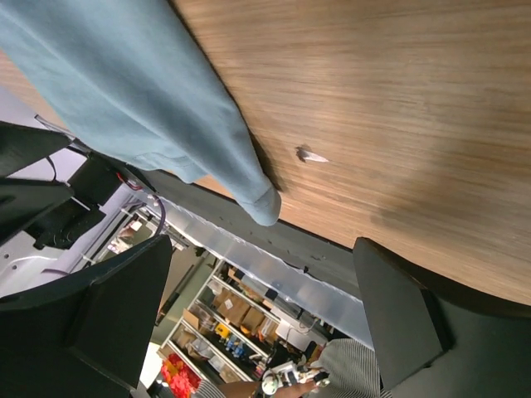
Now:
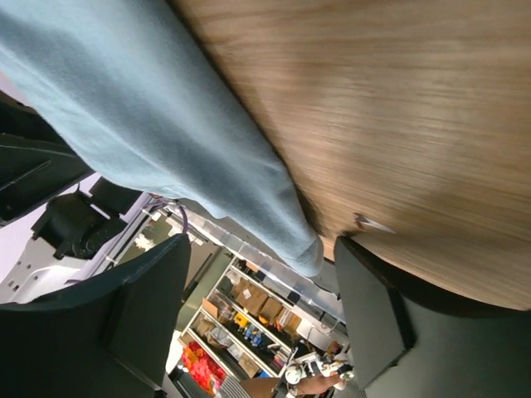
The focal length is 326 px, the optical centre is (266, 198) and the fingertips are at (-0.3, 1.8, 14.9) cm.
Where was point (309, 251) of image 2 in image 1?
[265, 197]
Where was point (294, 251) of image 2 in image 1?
[251, 195]
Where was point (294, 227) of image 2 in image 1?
[250, 170]
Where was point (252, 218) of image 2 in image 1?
[213, 162]
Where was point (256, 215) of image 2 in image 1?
[216, 159]
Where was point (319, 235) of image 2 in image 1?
[276, 188]
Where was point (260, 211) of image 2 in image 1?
[220, 155]
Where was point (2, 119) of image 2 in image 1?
out of view
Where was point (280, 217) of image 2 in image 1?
[237, 160]
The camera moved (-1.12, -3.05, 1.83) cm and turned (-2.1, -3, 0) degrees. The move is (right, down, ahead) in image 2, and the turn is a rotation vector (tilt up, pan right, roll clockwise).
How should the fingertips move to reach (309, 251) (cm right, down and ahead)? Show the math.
Same point in image 1: (265, 197)
Lens distortion: small
Without the rotation = (265, 197) rotated by (2.1, 3, 0) degrees = (282, 185)
Disparity in y = 185 - 251 = -66 px
Pixels from centre = 185 - 198 = -13 px
Depth = (focal length · move down - pixels from centre · move ahead) / disparity = (326 · (-3.05) - (-13) · 1.83) / (-66) = (-994.3 - (-23.79)) / (-66) = -970.51 / (-66) = 14.7 cm
Right of the camera = (x - centre x) · depth / focal length = (309 - 266) · 14.7 / 326 = 1.9 cm
Down from the camera = (y - centre y) · depth / focal length = (251 - 198) · 14.7 / 326 = 2.4 cm
Offset = (right, down, depth) - fingertips = (1.9, 2.4, 14.7) - (-0.3, 1.8, 14.9) = (2.2, 0.6, -0.2) cm
Between the fingers? maybe
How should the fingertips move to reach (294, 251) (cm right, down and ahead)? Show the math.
Same point in image 1: (251, 195)
Lens distortion: small
Without the rotation = (251, 195) rotated by (2.1, 3, 0) degrees = (268, 183)
Disparity in y = 183 - 251 = -68 px
Pixels from centre = 183 - 198 = -15 px
Depth = (focal length · move down - pixels from centre · move ahead) / disparity = (326 · (-3.05) - (-15) · 1.83) / (-68) = (-994.3 - (-27.45)) / (-68) = -966.85 / (-68) = 14.2 cm
Right of the camera = (x - centre x) · depth / focal length = (294 - 266) · 14.2 / 326 = 1.2 cm
Down from the camera = (y - centre y) · depth / focal length = (251 - 198) · 14.2 / 326 = 2.3 cm
Offset = (right, down, depth) - fingertips = (1.2, 2.3, 14.2) - (-0.3, 1.8, 14.9) = (1.5, 0.5, -0.7) cm
Between the fingers? yes
